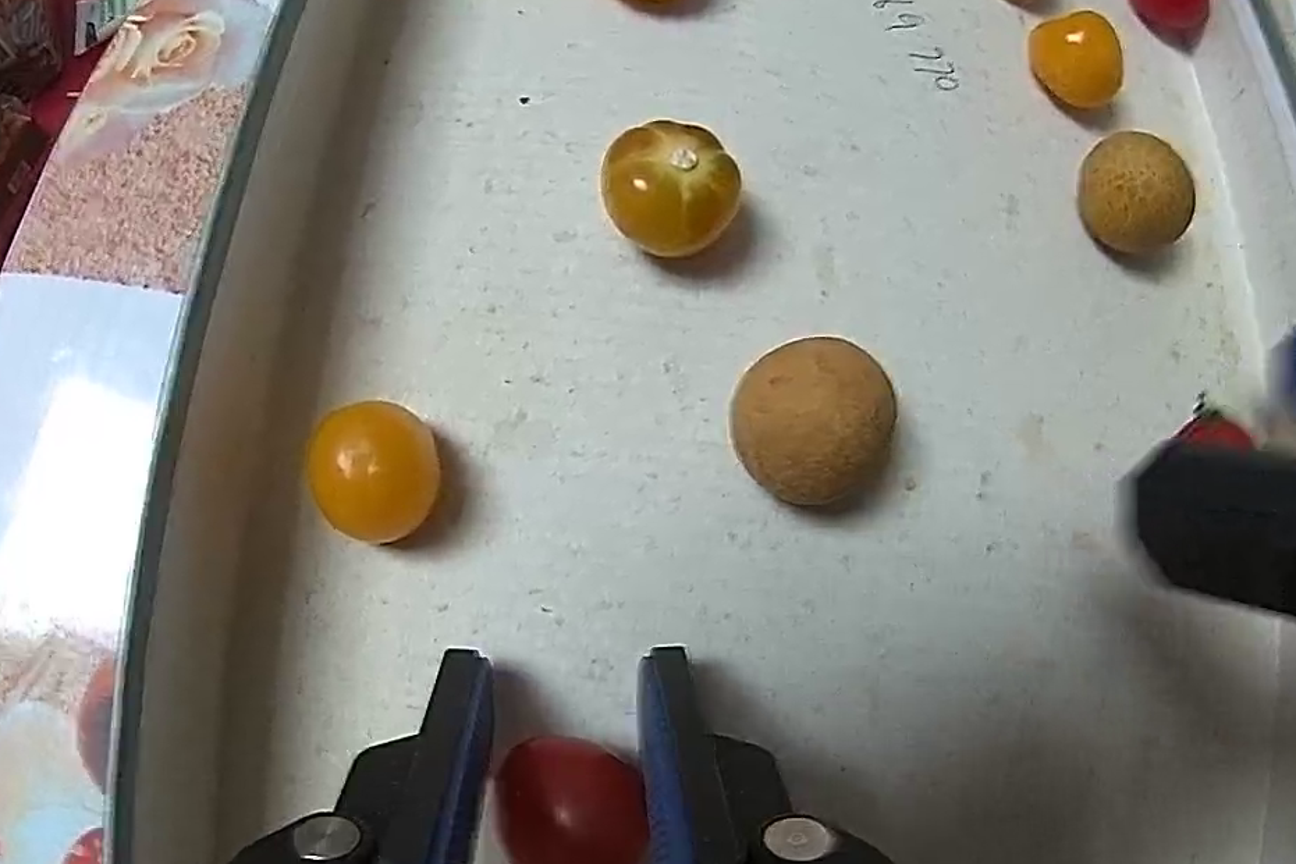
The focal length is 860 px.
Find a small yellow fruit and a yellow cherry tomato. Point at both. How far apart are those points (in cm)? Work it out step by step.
Small yellow fruit: at (1133, 184), depth ≈ 13.0 cm
Yellow cherry tomato: at (670, 184), depth ≈ 12.6 cm
Offset in the image plane ≈ 9.1 cm
Depth offset = 13.0 - 12.6 = 0.4 cm
Distance = sqrt(offset in the image plane^2 + depth offset^2) = sqrt(9.1^2 + 0.4^2) = 9.1 cm
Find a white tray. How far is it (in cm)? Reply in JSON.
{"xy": [963, 668], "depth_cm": 13.0}
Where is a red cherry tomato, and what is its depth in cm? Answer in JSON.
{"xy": [570, 800], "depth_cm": 11.3}
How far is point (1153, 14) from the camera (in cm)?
16.1
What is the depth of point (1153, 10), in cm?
16.0
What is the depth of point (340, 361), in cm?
14.2
